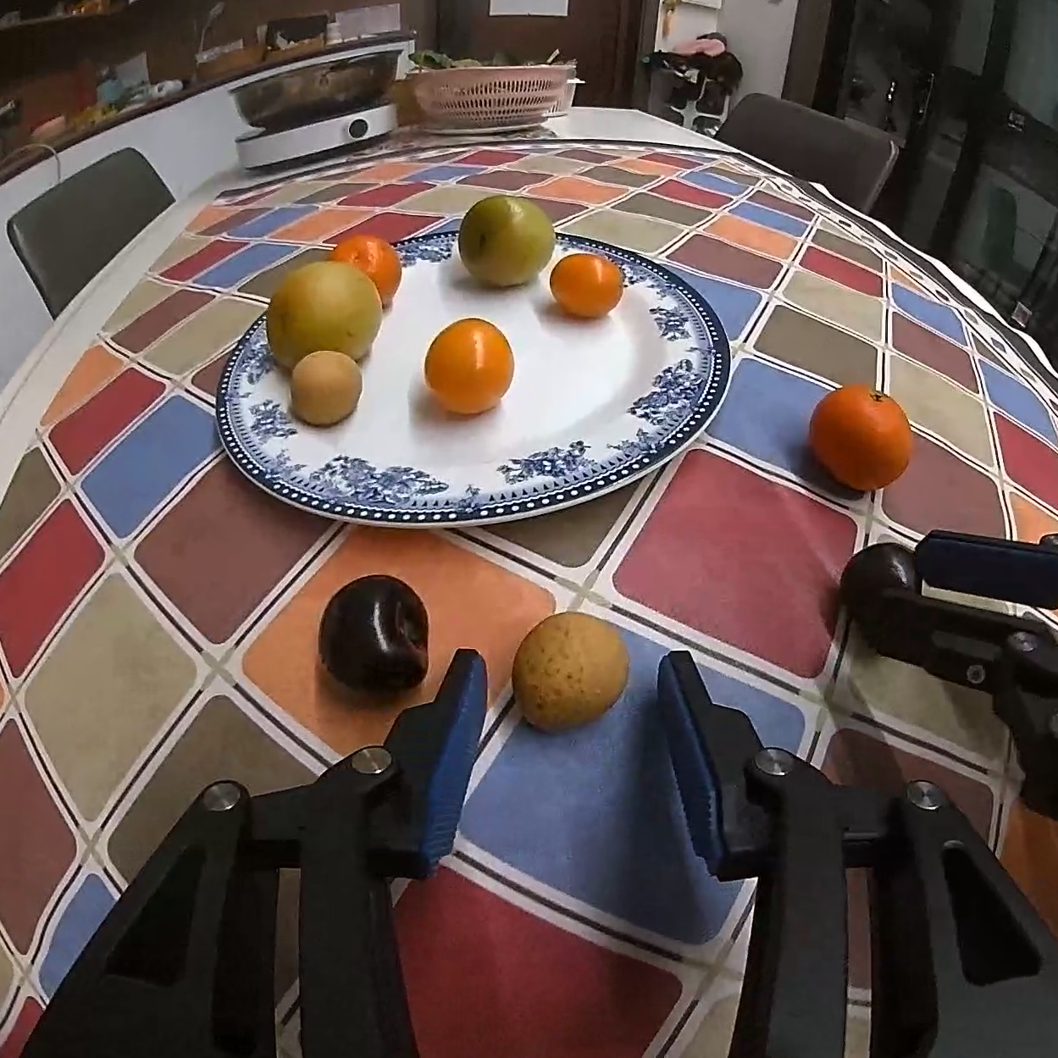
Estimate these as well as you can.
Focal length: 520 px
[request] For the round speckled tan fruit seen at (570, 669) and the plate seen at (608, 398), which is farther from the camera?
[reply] the plate
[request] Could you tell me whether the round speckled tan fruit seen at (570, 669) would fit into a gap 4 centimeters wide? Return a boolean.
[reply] true
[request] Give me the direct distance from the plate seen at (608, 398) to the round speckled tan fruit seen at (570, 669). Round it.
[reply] 11 centimeters
